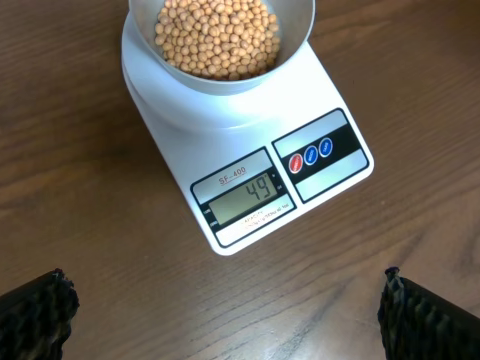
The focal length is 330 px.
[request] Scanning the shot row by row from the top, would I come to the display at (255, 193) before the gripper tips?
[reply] yes
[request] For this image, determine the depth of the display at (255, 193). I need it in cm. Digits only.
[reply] 25.4
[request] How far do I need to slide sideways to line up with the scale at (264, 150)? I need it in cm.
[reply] 2.7 right
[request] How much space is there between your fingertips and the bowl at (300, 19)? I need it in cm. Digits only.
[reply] 19.9
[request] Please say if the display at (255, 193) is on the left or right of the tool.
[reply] right
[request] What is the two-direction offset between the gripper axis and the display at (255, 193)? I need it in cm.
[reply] 2.0 right, 4.8 down
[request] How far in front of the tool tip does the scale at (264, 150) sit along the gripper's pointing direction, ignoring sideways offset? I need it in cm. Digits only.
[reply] 17.0
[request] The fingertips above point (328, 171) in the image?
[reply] no
